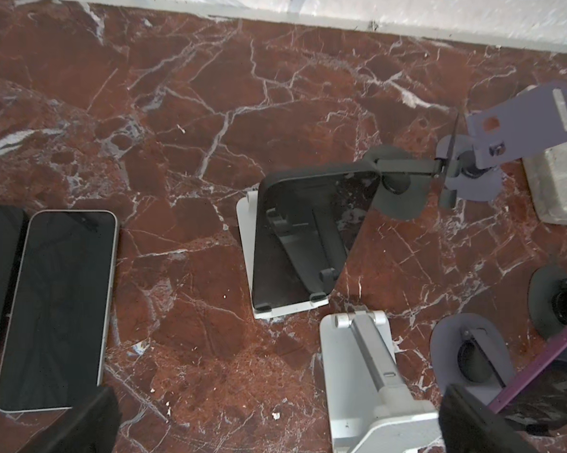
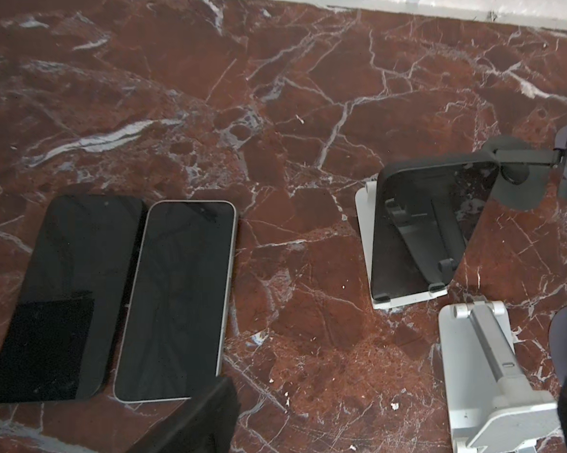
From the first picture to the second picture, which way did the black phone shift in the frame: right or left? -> right
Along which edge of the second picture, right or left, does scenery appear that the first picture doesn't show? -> left
